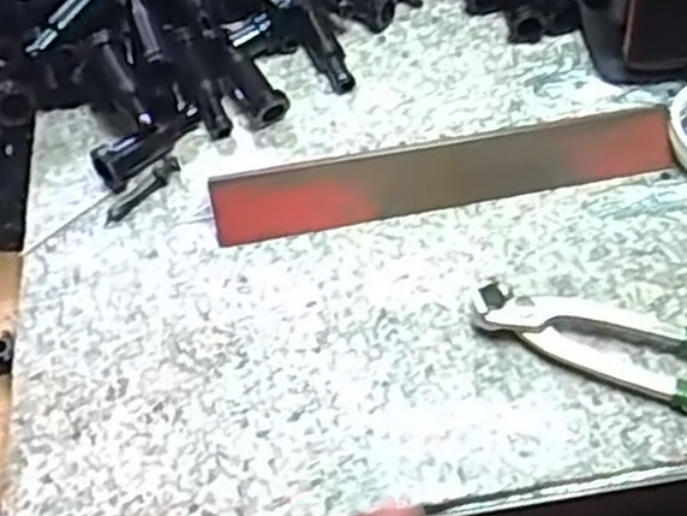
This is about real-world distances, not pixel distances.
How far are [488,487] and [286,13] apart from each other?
1.032ft

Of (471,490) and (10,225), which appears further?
(10,225)

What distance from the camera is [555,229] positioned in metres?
0.485

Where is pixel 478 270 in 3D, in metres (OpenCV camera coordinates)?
(0.072, 0.006, 0.471)

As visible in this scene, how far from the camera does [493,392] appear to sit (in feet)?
1.402

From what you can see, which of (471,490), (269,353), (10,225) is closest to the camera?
(471,490)

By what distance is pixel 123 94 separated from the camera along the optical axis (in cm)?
50.5

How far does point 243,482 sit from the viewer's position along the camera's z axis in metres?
0.406

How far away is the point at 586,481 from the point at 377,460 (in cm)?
9.6

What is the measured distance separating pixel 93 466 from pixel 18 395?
0.182 ft

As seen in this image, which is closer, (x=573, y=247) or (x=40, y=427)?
(x=40, y=427)

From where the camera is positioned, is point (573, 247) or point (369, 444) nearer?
point (369, 444)

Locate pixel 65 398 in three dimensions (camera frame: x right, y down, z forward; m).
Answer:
(-0.131, 0.066, 0.434)

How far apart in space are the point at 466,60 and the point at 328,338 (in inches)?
8.73

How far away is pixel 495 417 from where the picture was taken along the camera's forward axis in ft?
1.377

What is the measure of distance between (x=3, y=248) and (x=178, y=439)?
0.570 feet

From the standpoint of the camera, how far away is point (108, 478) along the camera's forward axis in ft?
1.348

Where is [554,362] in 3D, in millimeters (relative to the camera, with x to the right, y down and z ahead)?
(103, 51, 433)

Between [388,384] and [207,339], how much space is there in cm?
9.3

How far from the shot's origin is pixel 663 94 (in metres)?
0.541

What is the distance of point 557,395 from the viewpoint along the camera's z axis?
0.424 metres

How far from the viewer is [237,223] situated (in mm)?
480

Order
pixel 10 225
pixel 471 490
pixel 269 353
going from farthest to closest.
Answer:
pixel 10 225
pixel 269 353
pixel 471 490
